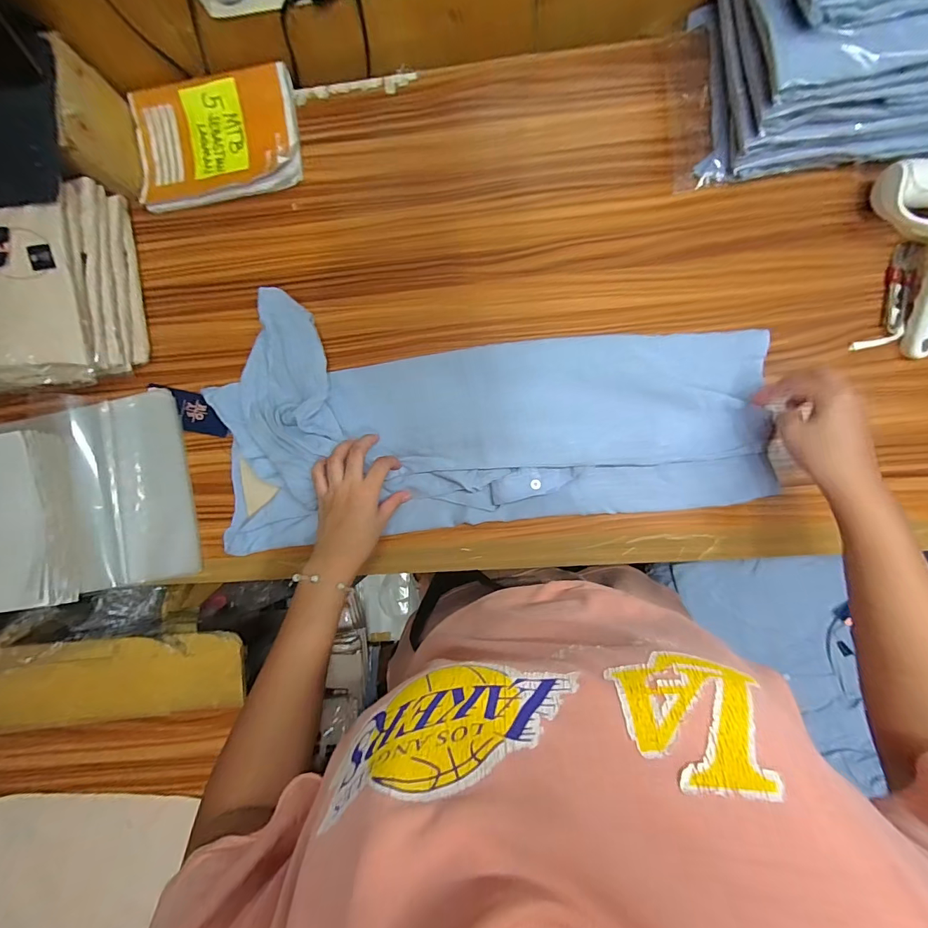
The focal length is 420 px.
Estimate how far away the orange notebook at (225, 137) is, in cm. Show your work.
Edge pixels: (139, 154), (297, 122)
Physical size ≈ 20.0 cm
Apparent size = √((297 − 139)² + (154 − 122)²) = 161 px
Distance from the camera = focal length × physical size / apparent size = 420 × 20.0 / 161 = 52.2 cm
